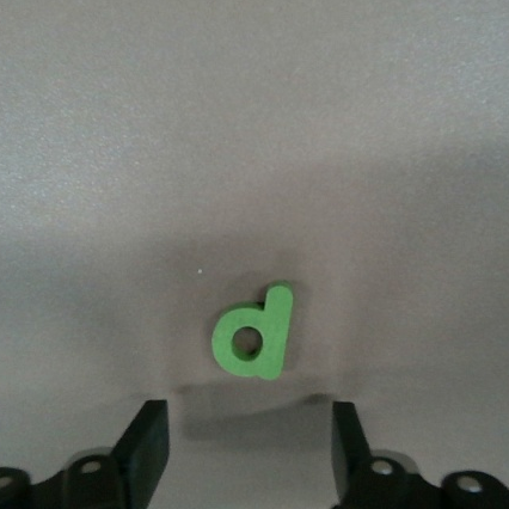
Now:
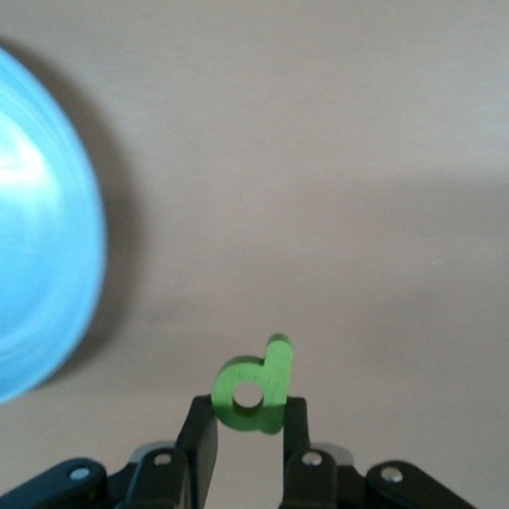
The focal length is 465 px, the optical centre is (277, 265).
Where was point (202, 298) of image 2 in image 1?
out of view
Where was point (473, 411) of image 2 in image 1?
[95, 340]
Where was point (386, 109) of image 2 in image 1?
out of view
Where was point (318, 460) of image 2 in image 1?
on the gripper
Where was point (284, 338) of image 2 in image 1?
moved
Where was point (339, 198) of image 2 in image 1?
out of view
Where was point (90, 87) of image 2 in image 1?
out of view
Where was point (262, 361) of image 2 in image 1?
moved
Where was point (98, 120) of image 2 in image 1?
out of view
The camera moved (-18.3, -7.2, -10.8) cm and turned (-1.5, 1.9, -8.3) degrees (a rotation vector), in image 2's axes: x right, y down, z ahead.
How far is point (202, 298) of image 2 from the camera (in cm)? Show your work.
Same point in image 1: out of view, so can't triangulate
Depth by eye ≈ 25.5 cm
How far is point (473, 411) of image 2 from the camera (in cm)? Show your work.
Same point in image 1: (95, 340)
Lens distortion: small
Without the rotation = (95, 340) rotated by (1.5, -1.9, 8.3) degrees = (69, 300)
Shift in x = 69 - 473 = -404 px
Pixels from centre = 69 - 277 = -208 px
Depth = (focal length * move right - pixels from centre * move ahead) / shift = (465 * (-18.3) - (-208) * (-10.8)) / (-404) = (-8509.5 - 2246.4) / (-404) = -10755.9 / (-404) = 26.6 cm
